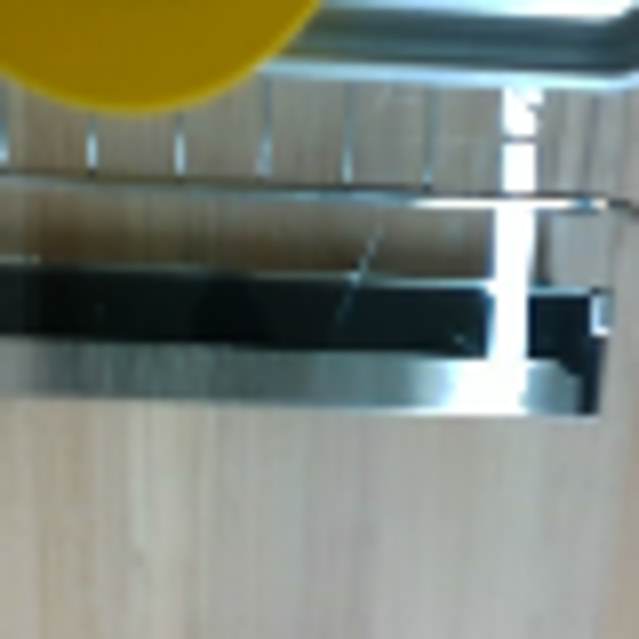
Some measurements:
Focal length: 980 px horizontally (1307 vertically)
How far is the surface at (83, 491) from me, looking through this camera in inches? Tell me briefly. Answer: About 14.6 inches from the camera.
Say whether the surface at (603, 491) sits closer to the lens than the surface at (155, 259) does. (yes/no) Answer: No.
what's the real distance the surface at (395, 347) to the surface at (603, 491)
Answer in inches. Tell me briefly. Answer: Close to 4.2 inches.
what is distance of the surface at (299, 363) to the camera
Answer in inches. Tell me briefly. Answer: Close to 13.4 inches.
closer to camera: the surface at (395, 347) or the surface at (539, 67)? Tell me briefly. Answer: The surface at (539, 67), by the look of it.
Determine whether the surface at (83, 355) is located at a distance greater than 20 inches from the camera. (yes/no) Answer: No.
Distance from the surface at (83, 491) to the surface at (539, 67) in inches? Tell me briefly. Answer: Close to 8.2 inches.
